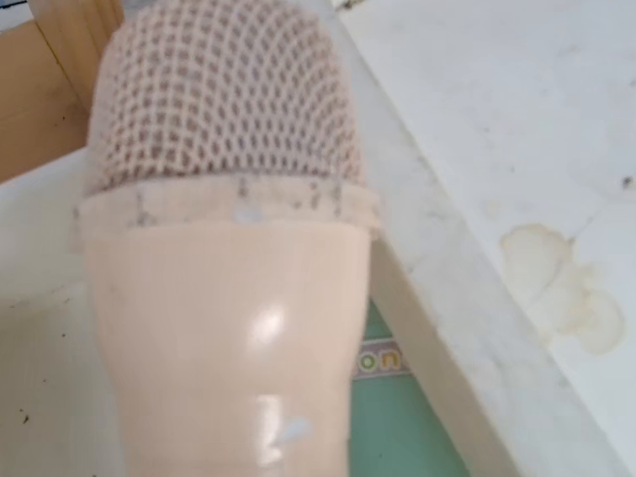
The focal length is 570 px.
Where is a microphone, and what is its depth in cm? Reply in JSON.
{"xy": [227, 210], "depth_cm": 7.0}
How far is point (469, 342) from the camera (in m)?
0.098
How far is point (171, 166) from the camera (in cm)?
7.3
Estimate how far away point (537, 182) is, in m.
0.113
